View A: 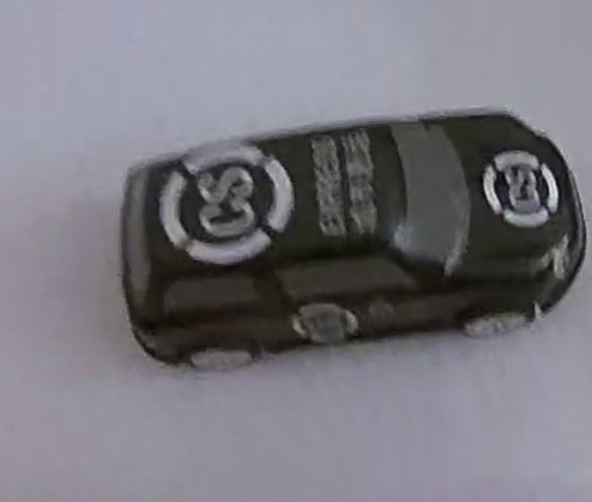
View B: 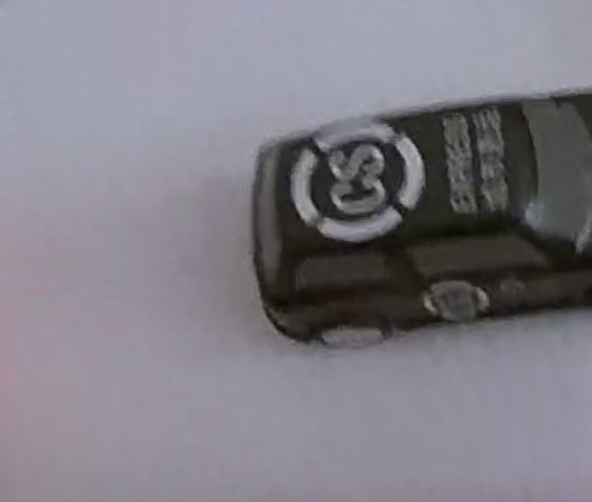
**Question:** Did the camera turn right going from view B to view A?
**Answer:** yes

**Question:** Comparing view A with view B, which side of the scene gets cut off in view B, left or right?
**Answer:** right

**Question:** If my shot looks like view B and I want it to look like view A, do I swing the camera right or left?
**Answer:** right

